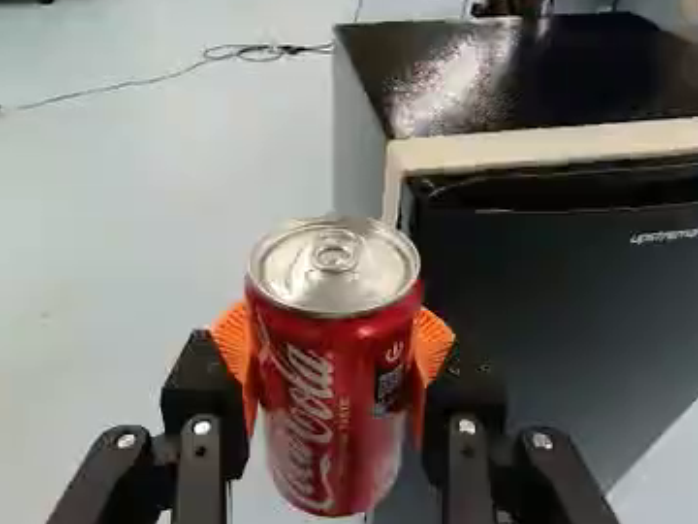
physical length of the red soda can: 0.112 m
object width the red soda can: 0.048 m
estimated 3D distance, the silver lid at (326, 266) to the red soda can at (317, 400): 0.042 m
